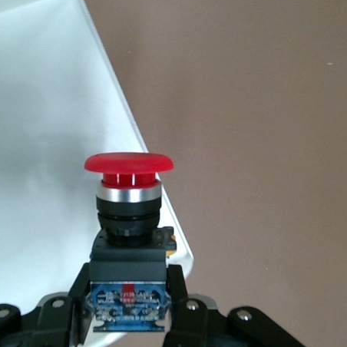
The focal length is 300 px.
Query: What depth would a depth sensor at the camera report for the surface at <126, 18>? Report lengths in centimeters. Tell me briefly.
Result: Approximately 39.4 cm.
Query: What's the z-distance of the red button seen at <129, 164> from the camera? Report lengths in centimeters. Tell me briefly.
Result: 13.5 cm or so.
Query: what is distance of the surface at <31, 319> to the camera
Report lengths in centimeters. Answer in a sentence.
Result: That's 11.0 cm.
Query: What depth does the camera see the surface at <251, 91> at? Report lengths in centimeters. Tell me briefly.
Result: Depth: 43.7 cm.
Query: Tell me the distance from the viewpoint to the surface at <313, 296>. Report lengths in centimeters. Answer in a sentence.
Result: It's roughly 46.0 cm from the lens.
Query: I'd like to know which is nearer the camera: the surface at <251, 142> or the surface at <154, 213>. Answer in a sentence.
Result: The surface at <154, 213> is closer.
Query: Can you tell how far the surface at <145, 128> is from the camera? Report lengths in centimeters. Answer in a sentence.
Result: The depth is 40.1 cm.
